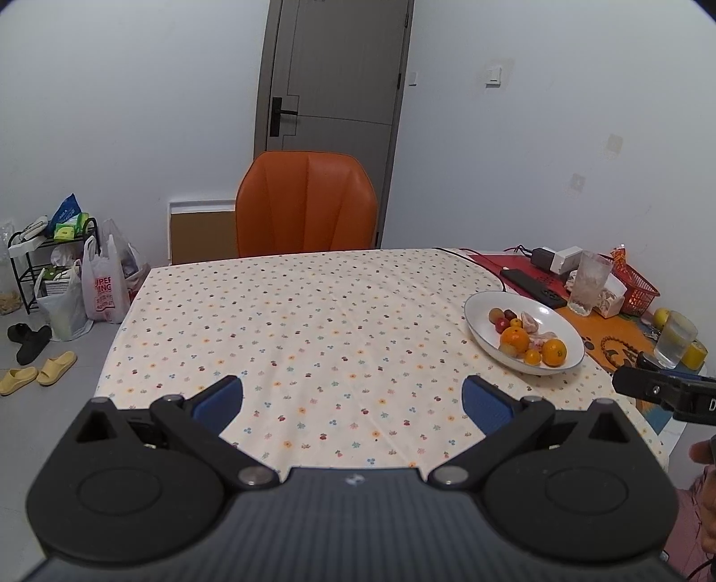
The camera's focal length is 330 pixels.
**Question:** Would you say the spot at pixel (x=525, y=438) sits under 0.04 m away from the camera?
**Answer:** no

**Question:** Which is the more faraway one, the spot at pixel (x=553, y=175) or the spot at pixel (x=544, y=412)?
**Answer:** the spot at pixel (x=553, y=175)

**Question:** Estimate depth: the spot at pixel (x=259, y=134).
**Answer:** 1.698 m

